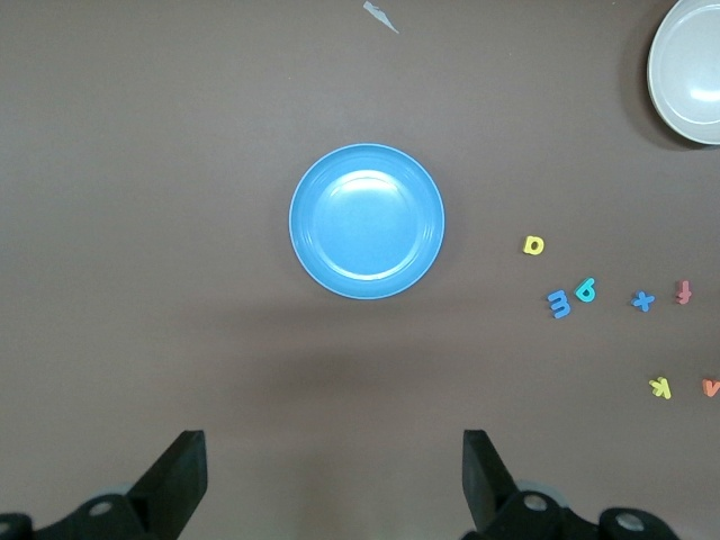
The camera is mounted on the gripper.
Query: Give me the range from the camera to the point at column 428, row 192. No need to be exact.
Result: 56cm from the camera.
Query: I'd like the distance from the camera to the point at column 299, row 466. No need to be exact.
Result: That's 62cm.
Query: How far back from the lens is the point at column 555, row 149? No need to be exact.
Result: Around 57cm.
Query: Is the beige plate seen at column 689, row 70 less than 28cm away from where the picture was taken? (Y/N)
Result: N.
